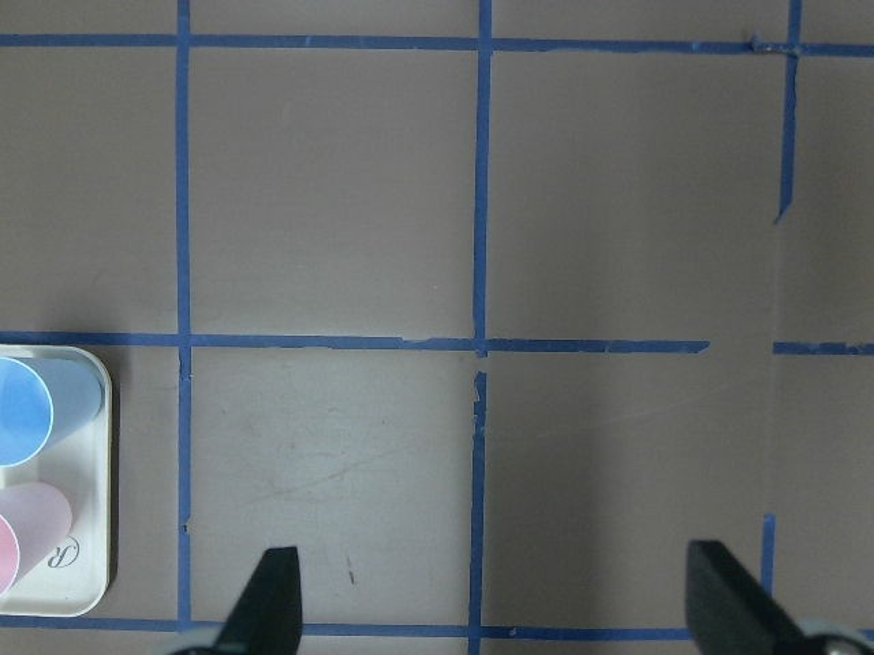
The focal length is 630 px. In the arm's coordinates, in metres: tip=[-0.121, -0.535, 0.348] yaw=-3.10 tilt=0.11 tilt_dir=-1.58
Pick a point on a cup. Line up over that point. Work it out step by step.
Cup: at (49, 396)
Where the gripper would land: (457, 398)
Offset right in the image ≈ -0.280 m
Offset up in the image ≈ 0.018 m
Image right, in the arm's axes = (cos(yaw), sin(yaw)) = (cos(-3.10), sin(-3.10)) = (-0.999, -0.042)
Image up, in the arm's axes = (-sin(yaw), cos(yaw)) = (0.042, -0.999)
Move = offset right × image right + offset up × image up = -0.280 × (-0.999, -0.042) + 0.018 × (0.042, -0.999) = (0.280, -0.006) m
New position = tip + move = (-0.121, -0.535) + (0.280, -0.006) = (0.159, -0.541) m
Distance to move = √(0.280² + (-0.006)²) = 0.280 m
Lined up to begin with (within 0.02 m)? 0.280 ≥ 0.02, so no
